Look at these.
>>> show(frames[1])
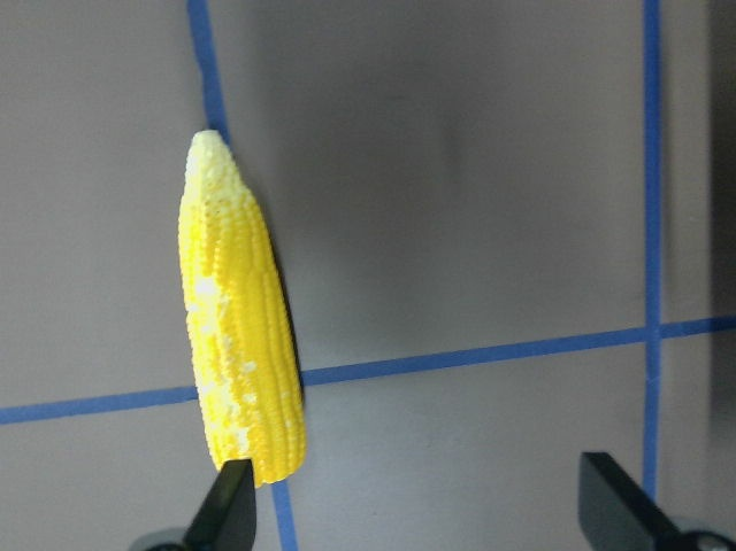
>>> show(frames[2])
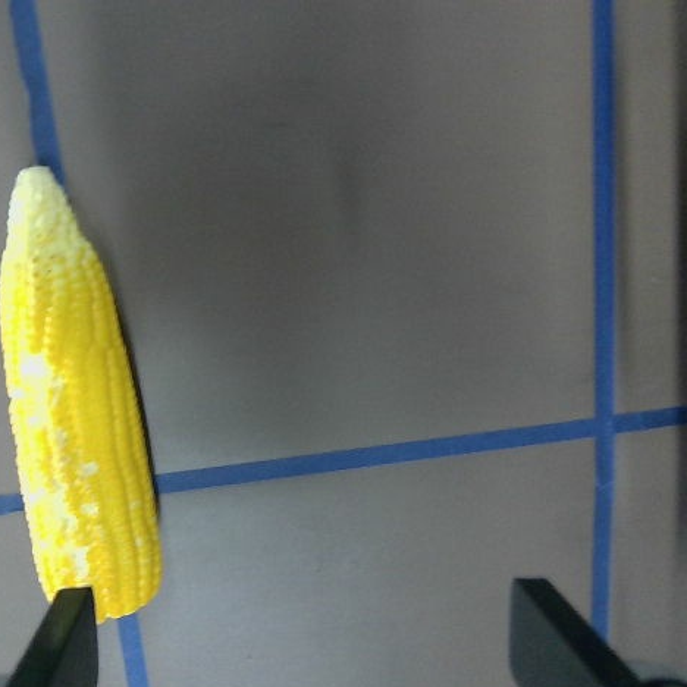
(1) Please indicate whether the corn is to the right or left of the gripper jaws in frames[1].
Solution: left
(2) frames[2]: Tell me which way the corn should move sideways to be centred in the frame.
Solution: right
